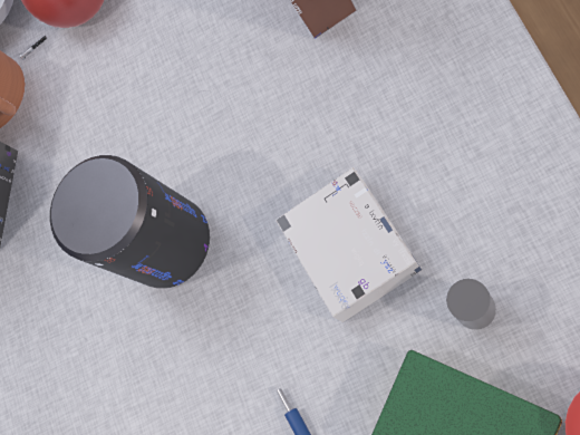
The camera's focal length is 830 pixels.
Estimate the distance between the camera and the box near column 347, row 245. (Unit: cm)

57.9 centimetres

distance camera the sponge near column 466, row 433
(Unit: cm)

51.8 centimetres

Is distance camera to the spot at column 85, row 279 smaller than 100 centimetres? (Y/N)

Y

